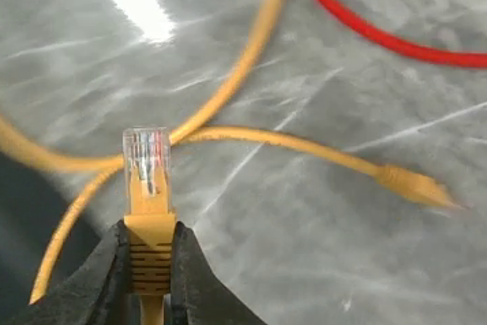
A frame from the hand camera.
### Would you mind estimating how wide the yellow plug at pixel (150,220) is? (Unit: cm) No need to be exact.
I'd say 1cm.

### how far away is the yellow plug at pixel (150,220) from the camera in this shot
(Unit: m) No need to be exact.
I'd say 0.13m.

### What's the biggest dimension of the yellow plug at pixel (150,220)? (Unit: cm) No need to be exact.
My estimate is 4cm.

